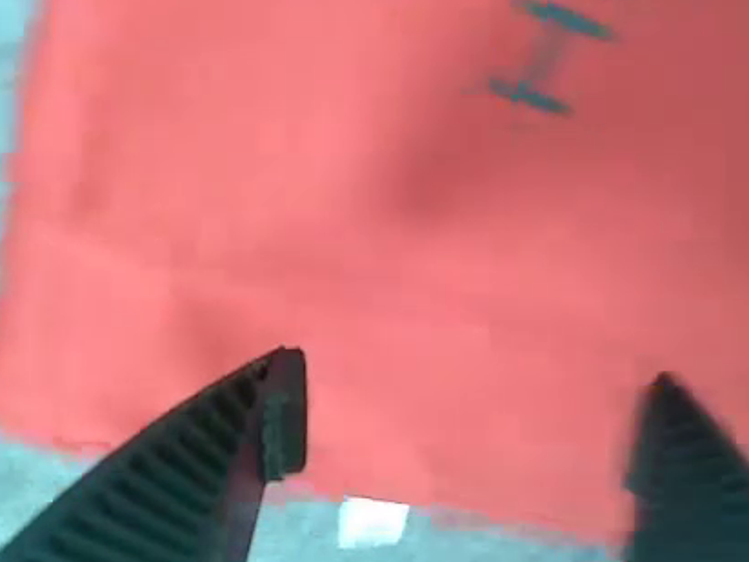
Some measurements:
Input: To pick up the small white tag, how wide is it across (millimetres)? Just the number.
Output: 16
